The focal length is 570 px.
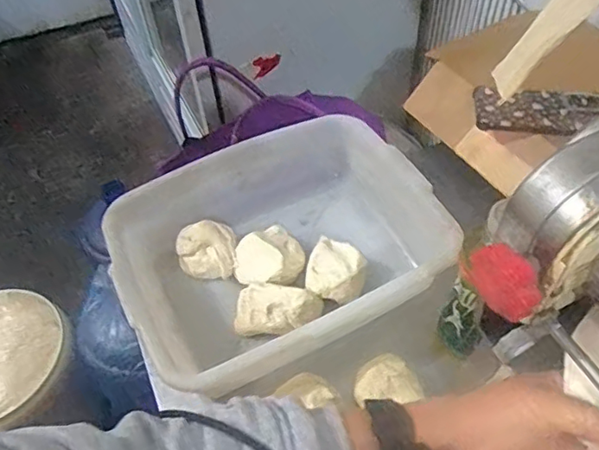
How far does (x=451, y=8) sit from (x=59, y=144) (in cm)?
156.0

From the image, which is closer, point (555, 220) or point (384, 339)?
point (555, 220)

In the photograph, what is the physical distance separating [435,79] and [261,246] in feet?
1.192

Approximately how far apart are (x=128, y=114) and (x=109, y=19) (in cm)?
46.6

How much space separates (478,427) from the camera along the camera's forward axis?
0.376 metres

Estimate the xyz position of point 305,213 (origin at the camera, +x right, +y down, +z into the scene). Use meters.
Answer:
(0.008, -0.016, 0.748)

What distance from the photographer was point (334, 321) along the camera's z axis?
56.7cm

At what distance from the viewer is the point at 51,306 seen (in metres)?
1.217

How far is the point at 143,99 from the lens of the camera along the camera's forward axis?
210.2 centimetres

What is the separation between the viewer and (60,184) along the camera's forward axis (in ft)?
6.722

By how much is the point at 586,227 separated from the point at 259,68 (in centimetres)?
101.6

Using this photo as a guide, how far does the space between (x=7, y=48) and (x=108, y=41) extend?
1.223ft

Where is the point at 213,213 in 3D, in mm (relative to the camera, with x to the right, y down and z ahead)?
(-111, -15, 731)

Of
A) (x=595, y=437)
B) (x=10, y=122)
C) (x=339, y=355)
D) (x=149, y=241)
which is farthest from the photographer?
(x=10, y=122)

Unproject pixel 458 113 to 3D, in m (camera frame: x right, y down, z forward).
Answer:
(0.223, -0.156, 0.788)

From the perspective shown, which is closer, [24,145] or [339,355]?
[339,355]

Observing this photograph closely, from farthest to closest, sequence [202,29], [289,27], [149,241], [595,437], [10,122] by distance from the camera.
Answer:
1. [10,122]
2. [289,27]
3. [202,29]
4. [149,241]
5. [595,437]

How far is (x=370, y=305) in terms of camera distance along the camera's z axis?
1.892 feet

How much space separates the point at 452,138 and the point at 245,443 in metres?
0.563

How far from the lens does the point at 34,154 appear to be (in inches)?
82.91

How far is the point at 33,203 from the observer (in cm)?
206.3

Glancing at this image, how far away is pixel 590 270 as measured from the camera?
0.340 metres
